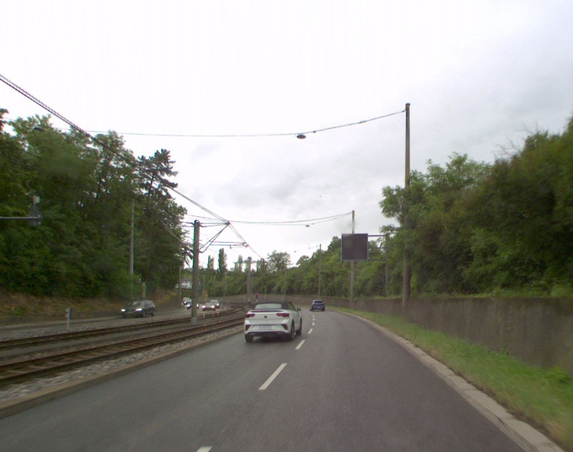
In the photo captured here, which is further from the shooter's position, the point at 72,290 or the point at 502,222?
the point at 72,290

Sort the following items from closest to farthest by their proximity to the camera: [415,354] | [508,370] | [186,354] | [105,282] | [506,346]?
[508,370]
[506,346]
[415,354]
[186,354]
[105,282]

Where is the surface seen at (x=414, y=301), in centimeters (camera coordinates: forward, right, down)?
(1949, 607, 344)

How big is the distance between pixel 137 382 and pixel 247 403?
10.5ft

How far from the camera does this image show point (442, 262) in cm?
1846

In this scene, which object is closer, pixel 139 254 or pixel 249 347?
pixel 249 347

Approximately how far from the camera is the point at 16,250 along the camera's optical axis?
32.9 meters

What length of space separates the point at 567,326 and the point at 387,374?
3504 millimetres

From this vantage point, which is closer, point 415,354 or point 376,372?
point 376,372

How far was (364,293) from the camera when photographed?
45842mm

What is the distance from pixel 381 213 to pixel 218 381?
52.3ft

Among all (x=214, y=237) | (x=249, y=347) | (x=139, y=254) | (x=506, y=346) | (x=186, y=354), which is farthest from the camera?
(x=139, y=254)

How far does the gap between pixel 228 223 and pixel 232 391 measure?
71.6 feet

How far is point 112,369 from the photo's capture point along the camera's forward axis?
31.3 feet

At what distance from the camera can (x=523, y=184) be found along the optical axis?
8.85m

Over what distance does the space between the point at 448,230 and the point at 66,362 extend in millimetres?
12704

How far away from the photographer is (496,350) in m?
8.66

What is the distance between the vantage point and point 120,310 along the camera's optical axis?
44208 millimetres

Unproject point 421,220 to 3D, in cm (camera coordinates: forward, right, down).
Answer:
(2017, 647, -25)

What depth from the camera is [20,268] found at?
32685 mm

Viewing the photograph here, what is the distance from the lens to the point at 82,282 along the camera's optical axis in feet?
134

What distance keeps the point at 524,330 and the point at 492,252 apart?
6.41 meters

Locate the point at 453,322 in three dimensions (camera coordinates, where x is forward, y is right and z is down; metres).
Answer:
(12.53, 5.17, 2.87)
